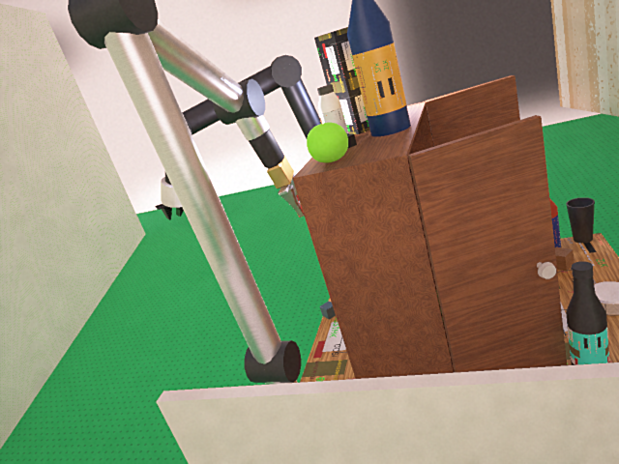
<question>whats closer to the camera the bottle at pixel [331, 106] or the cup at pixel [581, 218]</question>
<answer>The bottle.</answer>
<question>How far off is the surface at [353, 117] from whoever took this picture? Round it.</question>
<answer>37 inches.</answer>
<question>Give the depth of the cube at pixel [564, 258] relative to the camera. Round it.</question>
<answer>45 inches.</answer>
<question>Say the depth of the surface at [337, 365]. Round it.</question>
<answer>43 inches.</answer>
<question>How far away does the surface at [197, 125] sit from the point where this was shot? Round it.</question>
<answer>43 inches.</answer>
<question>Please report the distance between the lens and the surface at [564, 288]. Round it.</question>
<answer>43 inches.</answer>
